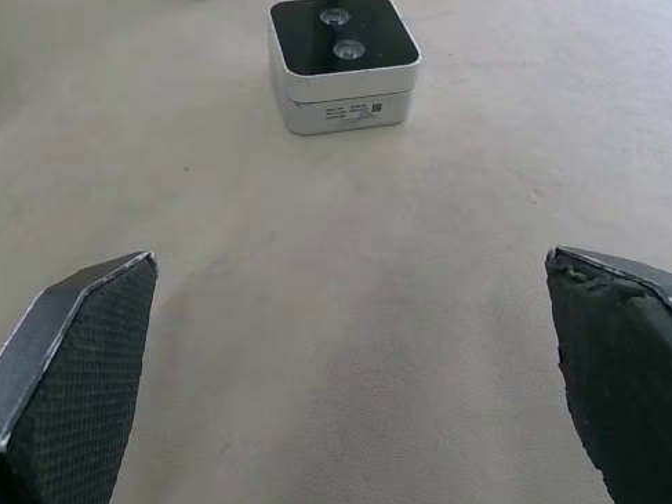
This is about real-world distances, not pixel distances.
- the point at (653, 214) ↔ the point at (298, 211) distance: 0.095 metres
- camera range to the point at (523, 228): 0.146 metres
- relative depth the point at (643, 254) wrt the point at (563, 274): 0.047 metres
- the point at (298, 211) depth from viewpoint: 0.147 metres
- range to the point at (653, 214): 0.151 metres
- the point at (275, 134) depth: 0.166 metres
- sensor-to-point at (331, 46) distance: 0.157 metres
